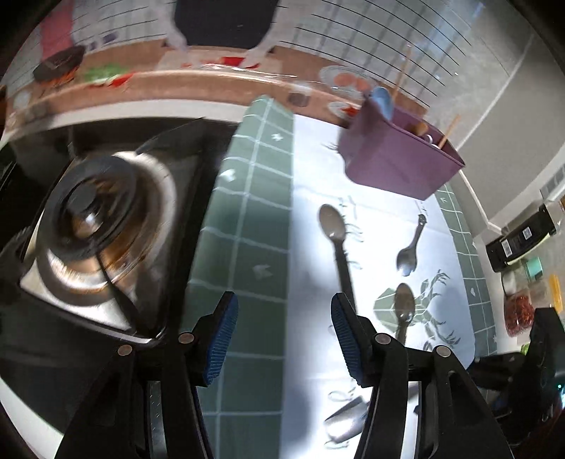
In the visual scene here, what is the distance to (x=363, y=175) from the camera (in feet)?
0.887

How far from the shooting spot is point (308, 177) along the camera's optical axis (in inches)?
10.23

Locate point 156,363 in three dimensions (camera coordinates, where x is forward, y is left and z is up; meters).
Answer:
(0.061, 0.048, -0.047)

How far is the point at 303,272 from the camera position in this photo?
19.6cm

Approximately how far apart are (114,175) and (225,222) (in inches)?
4.78

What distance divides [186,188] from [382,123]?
0.222m

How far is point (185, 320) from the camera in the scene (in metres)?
0.131

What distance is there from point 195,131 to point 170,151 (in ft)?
0.116

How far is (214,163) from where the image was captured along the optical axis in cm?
22.2

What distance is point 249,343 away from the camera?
0.481 feet

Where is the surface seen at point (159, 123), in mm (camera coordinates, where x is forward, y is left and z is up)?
(245, 179, 167)

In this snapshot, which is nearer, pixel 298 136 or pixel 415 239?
pixel 415 239

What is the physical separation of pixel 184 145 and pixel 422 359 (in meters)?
0.251

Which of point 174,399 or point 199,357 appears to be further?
point 199,357

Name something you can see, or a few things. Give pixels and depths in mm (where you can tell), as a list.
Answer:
- small metal spoon (410, 254): 248 mm
- purple utensil holder (396, 159): 239 mm
- black-handled spoon (334, 230): 230 mm
- blue utensil (383, 101): 225 mm
- table (247, 219): 197 mm
- glass lid (95, 219)

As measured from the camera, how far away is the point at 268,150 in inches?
10.07

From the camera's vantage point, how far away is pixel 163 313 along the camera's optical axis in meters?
0.135

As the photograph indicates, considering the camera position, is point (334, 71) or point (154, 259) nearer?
point (154, 259)
